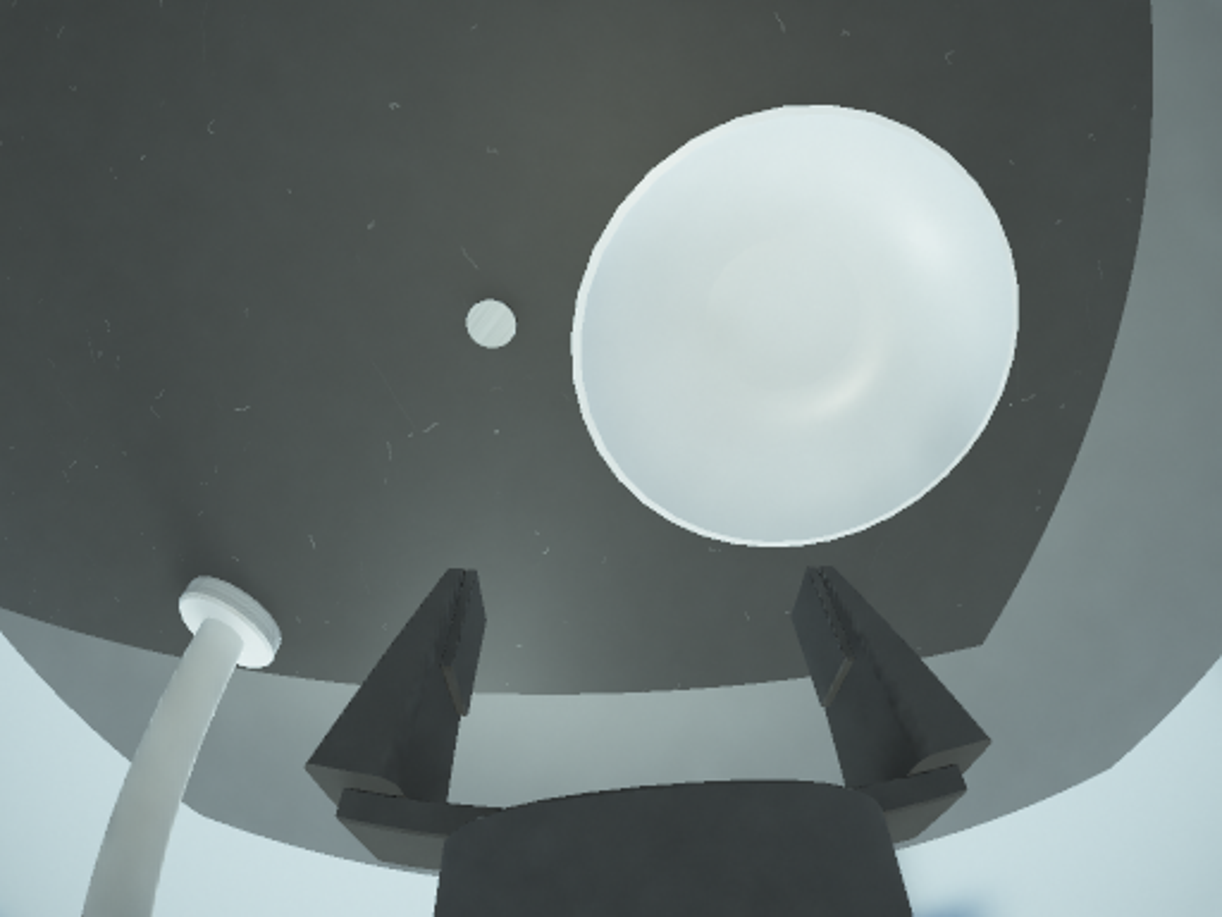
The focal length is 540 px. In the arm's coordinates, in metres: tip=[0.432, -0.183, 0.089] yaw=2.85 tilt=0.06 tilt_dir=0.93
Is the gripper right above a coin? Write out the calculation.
Coin: at (490, 323)
Spot straight below the gripper: (630, 371)
Error right in the picture ~ -0.060 m
Error up in the picture ~ 0.014 m
Picture right, in the arm's axes = (cos(yaw), sin(yaw)) = (cos(2.85), sin(2.85)) = (-0.958, 0.287)
Picture up, in the arm's axes = (-sin(yaw), cos(yaw)) = (-0.287, -0.958)
Move = error right * picture right + error up * picture up = -0.060 * (-0.958, 0.287) + 0.014 * (-0.287, -0.958) = (0.053, -0.031) m
Target = tip + move = (0.432, -0.183) + (0.053, -0.031) = (0.485, -0.214) m
Length of the move = sqrt(0.053**2 + (-0.031)**2) = 0.061 m
Lined up (within 0.02 m)? 0.061 >= 0.02, so no
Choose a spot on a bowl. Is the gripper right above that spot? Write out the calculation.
Bowl: at (795, 325)
Spot straight below the gripper: (630, 371)
Error right in the picture ~ 0.071 m
Error up in the picture ~ 0.017 m
Picture right, in the arm's axes = (cos(yaw), sin(yaw)) = (cos(2.85), sin(2.85)) = (-0.958, 0.287)
Picture up, in the arm's axes = (-sin(yaw), cos(yaw)) = (-0.287, -0.958)
Move = error right * picture right + error up * picture up = 0.071 * (-0.958, 0.287) + 0.017 * (-0.287, -0.958) = (-0.073, 0.004) m
Target = tip + move = (0.432, -0.183) + (-0.073, 0.004) = (0.359, -0.179) m
Length of the move = sqrt((-0.073)**2 + 0.004**2) = 0.073 m
Lined up (within 0.02 m)? 0.073 >= 0.02, so no
